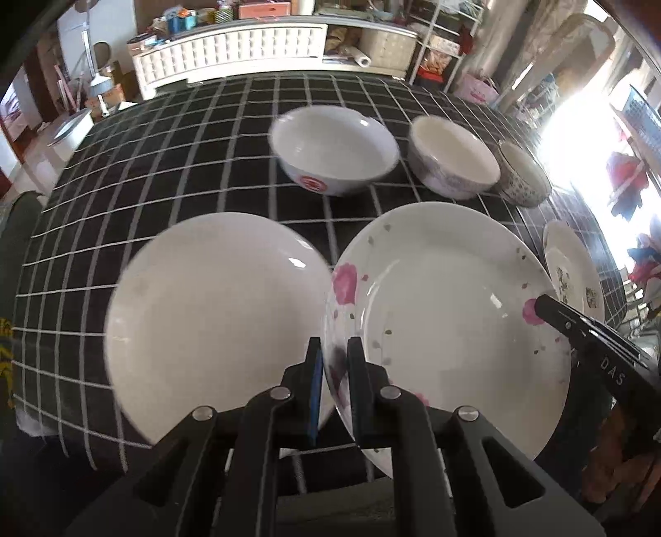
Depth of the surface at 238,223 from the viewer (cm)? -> 16.8 centimetres.
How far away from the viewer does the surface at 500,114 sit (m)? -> 0.452 metres.
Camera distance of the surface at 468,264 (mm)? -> 164 millimetres.
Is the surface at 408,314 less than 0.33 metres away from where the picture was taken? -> Yes.
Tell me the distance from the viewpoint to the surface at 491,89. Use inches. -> 43.5 inches.
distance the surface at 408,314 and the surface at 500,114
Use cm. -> 67.1 centimetres.
